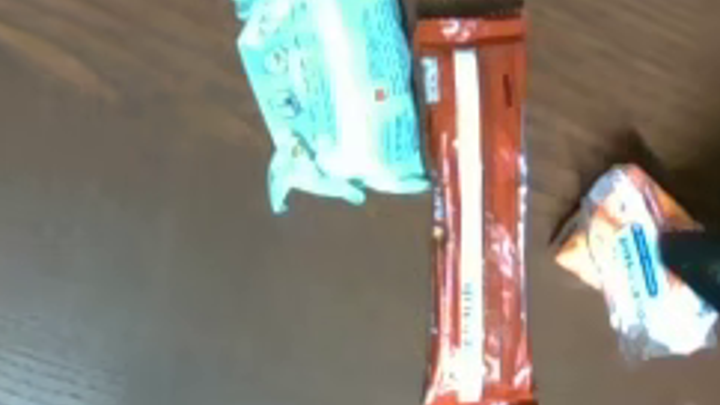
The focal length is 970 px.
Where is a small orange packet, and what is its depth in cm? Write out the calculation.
Location: (474, 49)
Opposite edges: (435, 220), (524, 217)
Apparent size = √((524 − 435)² + (220 − 217)²) = 89 px
Physical size ≈ 3.8 cm
Depth = focal length × physical size ÷ apparent size = 970 × 3.8 ÷ 89 = 41.4 cm
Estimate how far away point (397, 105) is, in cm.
39.9
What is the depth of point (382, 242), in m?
0.433
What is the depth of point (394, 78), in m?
0.398
